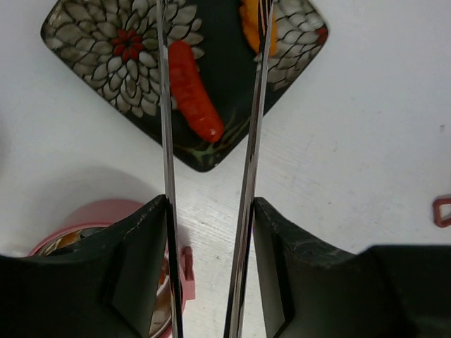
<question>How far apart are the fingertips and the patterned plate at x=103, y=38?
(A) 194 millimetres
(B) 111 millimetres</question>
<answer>A</answer>
